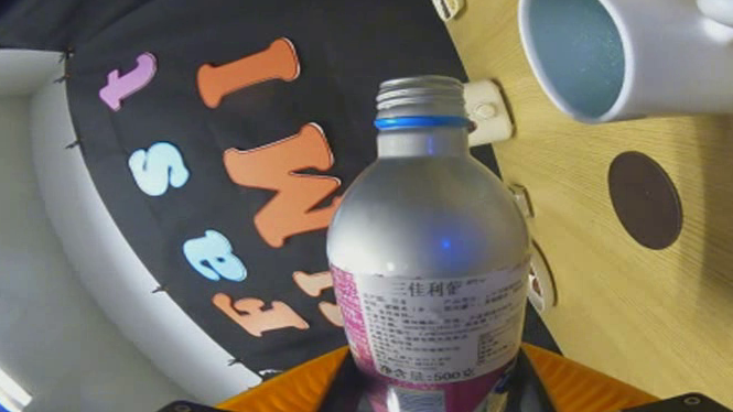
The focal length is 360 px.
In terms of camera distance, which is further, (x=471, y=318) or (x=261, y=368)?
(x=261, y=368)

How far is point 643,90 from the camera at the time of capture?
6.9 cm

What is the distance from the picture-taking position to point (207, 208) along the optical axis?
0.84 metres

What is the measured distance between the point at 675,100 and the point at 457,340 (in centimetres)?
10.3

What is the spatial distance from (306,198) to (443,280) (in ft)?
2.45

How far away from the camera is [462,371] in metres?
0.10

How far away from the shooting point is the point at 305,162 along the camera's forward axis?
772mm

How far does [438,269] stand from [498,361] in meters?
0.05

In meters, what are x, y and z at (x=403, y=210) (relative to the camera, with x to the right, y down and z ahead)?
(0.009, 0.001, 0.092)

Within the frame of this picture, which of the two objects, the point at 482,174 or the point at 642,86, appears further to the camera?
the point at 482,174

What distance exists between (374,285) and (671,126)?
0.586 feet

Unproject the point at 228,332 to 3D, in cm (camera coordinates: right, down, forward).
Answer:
(-47.5, 46.7, 107.6)

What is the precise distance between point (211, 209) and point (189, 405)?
839mm

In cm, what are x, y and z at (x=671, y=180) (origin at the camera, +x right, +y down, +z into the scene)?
(17.2, -2.0, 15.2)

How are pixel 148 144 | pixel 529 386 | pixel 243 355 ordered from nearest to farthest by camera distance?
pixel 529 386
pixel 148 144
pixel 243 355

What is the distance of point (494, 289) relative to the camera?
90 mm

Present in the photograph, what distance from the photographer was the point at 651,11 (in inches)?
2.28

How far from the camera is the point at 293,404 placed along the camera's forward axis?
0.09 metres

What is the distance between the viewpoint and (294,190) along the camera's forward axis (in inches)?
31.80

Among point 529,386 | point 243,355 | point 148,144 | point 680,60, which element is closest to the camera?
point 680,60

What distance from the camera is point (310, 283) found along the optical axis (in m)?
0.94

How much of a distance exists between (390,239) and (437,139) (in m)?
0.04

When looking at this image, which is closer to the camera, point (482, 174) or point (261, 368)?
point (482, 174)
